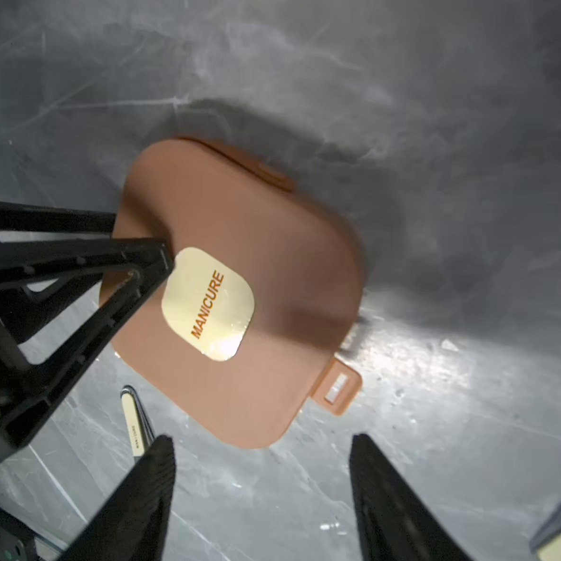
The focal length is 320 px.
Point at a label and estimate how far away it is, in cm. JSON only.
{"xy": [208, 298], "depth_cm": 13.1}
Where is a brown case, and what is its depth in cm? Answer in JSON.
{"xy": [202, 197], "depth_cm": 12.3}
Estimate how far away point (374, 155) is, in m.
0.119
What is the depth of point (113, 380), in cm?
20.8
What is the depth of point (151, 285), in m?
0.133
